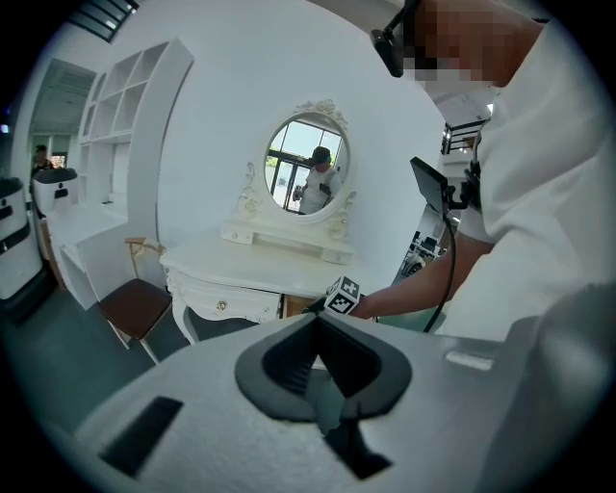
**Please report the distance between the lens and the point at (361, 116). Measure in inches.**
About 25.3 in

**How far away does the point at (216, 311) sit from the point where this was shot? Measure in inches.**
About 17.9 in

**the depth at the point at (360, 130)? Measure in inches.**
About 26.8 in

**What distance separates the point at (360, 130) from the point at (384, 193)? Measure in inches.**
About 16.1 in

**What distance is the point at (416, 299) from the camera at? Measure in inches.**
About 11.9 in

